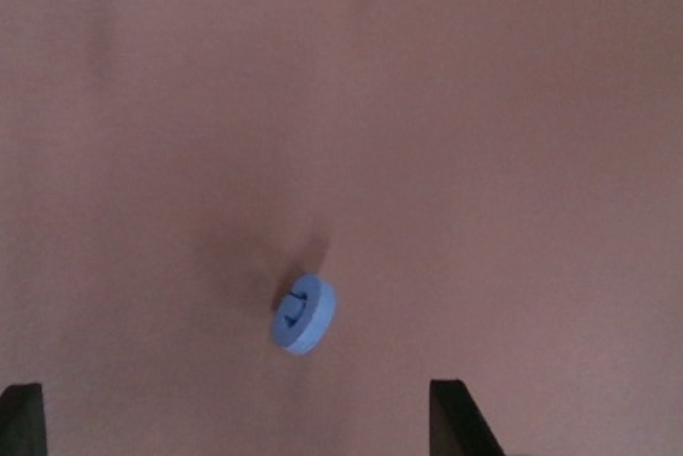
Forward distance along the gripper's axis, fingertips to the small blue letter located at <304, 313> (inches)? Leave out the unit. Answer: 3.5
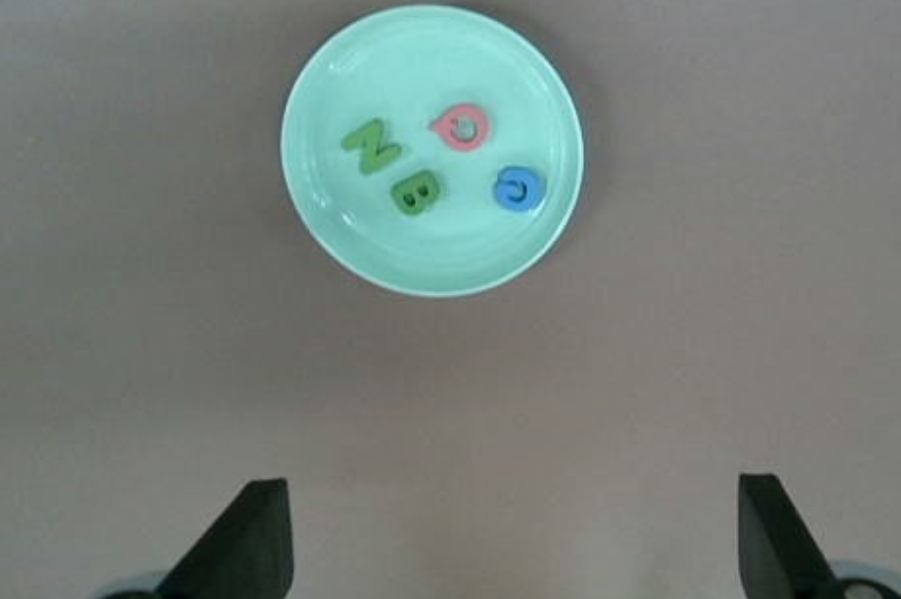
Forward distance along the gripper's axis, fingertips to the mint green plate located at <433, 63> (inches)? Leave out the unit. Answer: 13.9
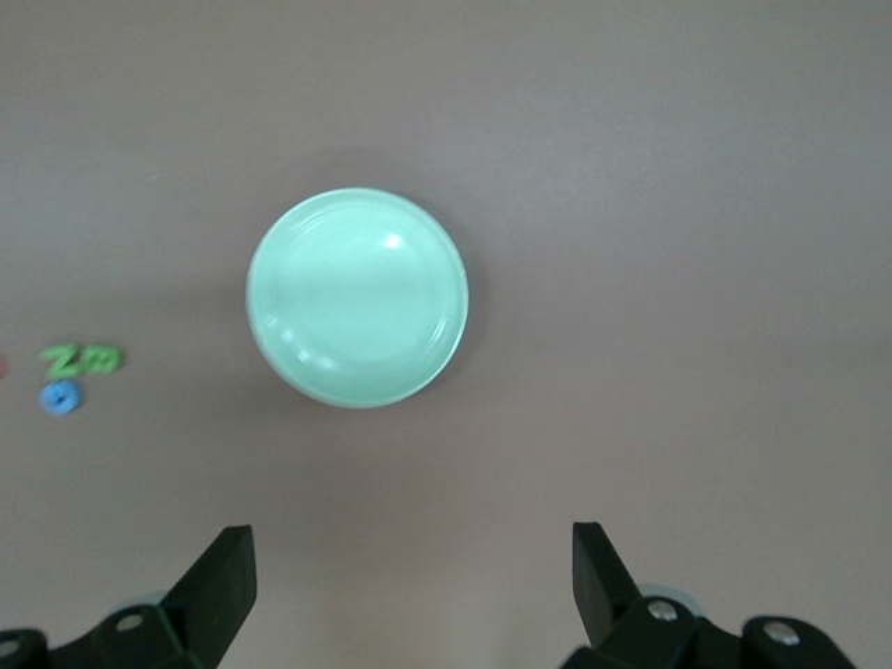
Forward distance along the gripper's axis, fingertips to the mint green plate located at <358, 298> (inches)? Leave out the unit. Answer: 14.0
